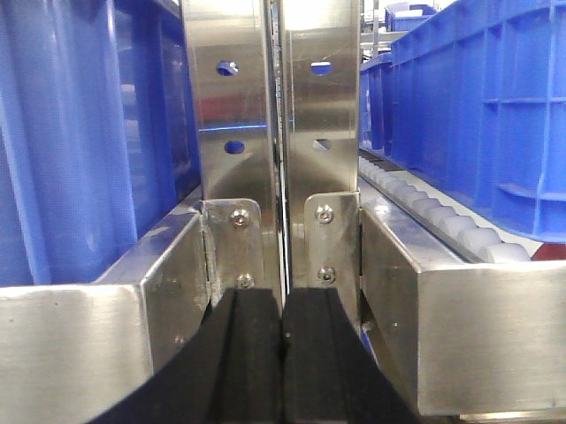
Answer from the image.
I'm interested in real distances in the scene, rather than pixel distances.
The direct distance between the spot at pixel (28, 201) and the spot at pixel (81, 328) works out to 2.8 inches.
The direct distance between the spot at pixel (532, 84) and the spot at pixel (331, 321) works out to 8.7 inches.
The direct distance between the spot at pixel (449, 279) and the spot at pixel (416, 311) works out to 0.8 inches.
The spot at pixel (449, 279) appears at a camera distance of 7.4 inches.
